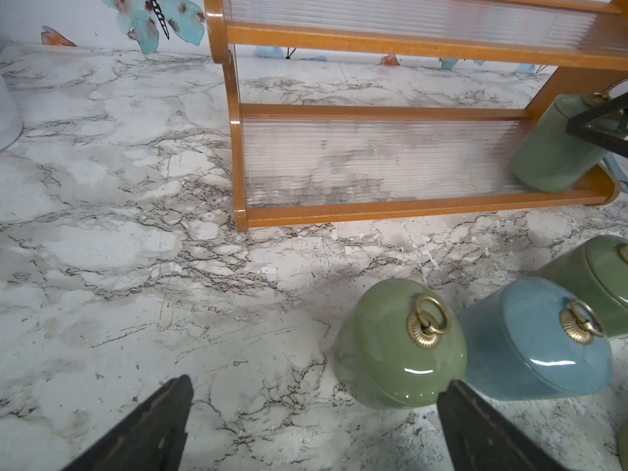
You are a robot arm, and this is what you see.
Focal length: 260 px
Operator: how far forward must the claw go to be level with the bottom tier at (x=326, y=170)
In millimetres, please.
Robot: 276
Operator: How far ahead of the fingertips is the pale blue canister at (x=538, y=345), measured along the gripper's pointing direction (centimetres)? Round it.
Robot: 6
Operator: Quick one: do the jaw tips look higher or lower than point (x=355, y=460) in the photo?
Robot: Higher.
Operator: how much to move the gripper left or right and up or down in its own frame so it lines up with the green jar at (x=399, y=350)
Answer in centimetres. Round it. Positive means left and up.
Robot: (-5, -4)
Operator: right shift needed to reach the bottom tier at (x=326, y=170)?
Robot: Yes.
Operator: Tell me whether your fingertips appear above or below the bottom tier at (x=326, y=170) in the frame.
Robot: Below.
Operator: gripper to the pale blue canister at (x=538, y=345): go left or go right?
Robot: right
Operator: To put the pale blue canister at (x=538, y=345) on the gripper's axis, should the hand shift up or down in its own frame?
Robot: down
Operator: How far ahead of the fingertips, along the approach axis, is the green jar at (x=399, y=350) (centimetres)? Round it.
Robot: 5
